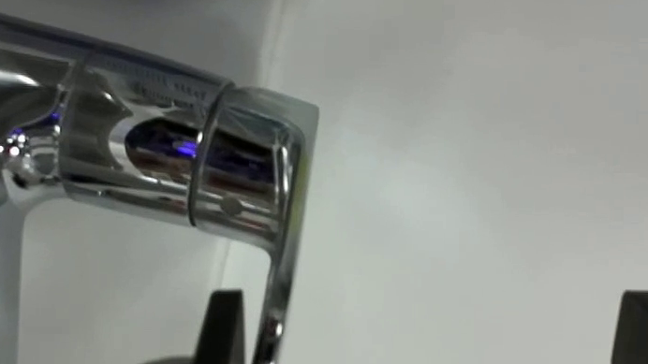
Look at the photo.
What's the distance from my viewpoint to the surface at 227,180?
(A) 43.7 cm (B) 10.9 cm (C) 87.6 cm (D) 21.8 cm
(D)
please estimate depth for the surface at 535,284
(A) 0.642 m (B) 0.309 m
(B)
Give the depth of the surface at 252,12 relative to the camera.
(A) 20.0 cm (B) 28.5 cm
(B)
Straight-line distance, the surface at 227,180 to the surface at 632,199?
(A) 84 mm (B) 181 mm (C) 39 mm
(B)
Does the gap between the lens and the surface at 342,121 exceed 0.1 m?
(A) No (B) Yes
(B)
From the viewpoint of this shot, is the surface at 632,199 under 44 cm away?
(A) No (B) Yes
(B)
